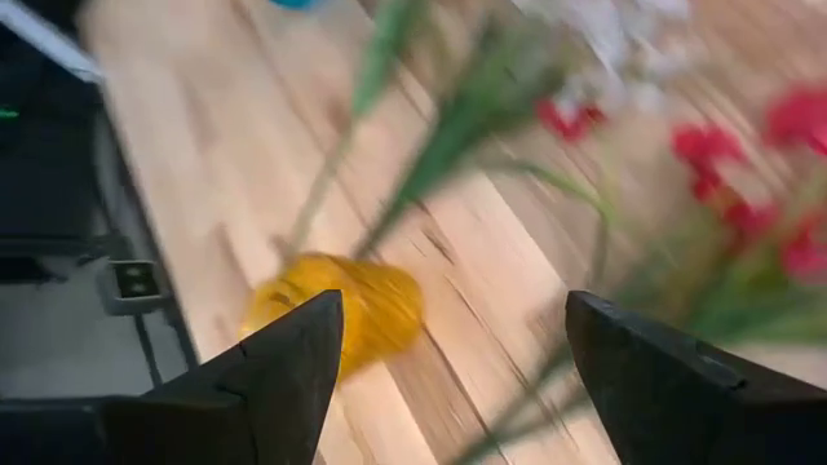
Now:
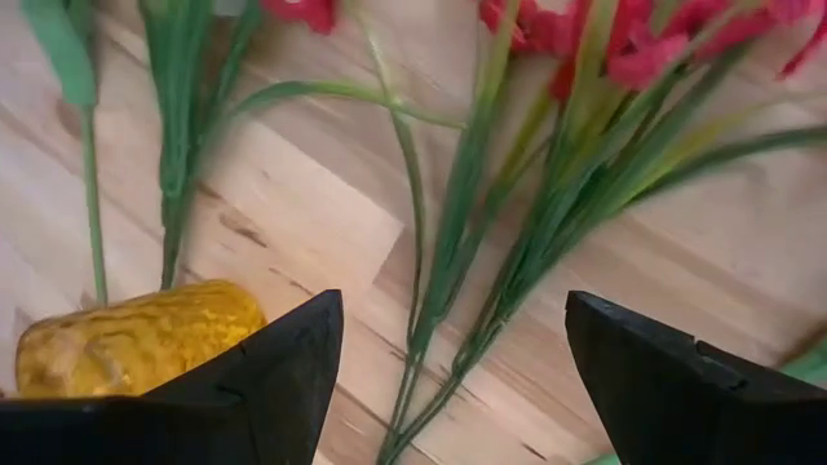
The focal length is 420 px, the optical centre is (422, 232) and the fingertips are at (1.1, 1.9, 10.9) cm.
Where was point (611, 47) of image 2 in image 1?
[788, 245]
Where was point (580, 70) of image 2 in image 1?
[758, 250]
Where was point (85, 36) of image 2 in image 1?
[386, 75]
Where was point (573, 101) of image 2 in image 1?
[740, 264]
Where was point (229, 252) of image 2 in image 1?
[418, 254]
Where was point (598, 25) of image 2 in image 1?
[784, 229]
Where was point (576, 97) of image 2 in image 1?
[747, 265]
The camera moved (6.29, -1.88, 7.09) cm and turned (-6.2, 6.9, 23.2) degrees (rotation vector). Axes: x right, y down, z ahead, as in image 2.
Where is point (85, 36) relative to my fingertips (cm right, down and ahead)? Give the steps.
In image 1: (386, 75)
Lens distortion: small
With the camera's turn undone = (386, 75) rotated by (6.2, -6.9, -23.2) degrees = (259, 57)
Parallax in x = 259 − 85 = 174 px
Pixels from centre = 259 − 422 = -163 px
Depth = (focal length × move right − pixels from centre × move ahead) / parallax = (420 × 6.29 − (-163) × 7.09) / 174 = (2641.8 − (-1155.67)) / 174 = 3797.47 / 174 = 21.8 cm
Right of the camera ≈ -17.7 cm
Down from the camera ≈ -10.3 cm
Offset = (right, down, depth) − fingertips = (-17.7, -10.3, 21.8) − (1.1, 1.9, 10.9) = (-18.8, -12.2, 10.9) cm
Would the fingertips close on that exact spot? no
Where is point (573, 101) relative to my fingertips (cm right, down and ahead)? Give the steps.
In image 1: (740, 264)
Lens distortion: small
With the camera's turn undone = (740, 264) rotated by (6.2, -6.9, -23.2) degrees = (651, 109)
Parallax in x = 651 − 573 = 78 px
Pixels from centre = 651 − 422 = 229 px
Depth = (focal length × move right − pixels from centre × move ahead) / parallax = (420 × 6.29 − 229 × 7.09) / 78 = (2641.8 − 1623.61) / 78 = 1018.19 / 78 = 13.1 cm
Right of the camera = (x − centre x) × depth / focal length = (573 − 422) × 13.1 / 420 = 4.7 cm
Down from the camera = (y − centre y) × depth / focal length = (101 − 232) × 13.1 / 420 = -4.1 cm
Offset = (right, down, depth) − fingertips = (4.7, -4.1, 13.1) − (1.1, 1.9, 10.9) = (3.6, -6.0, 2.2) cm
Would the fingertips close on that exact spot? no
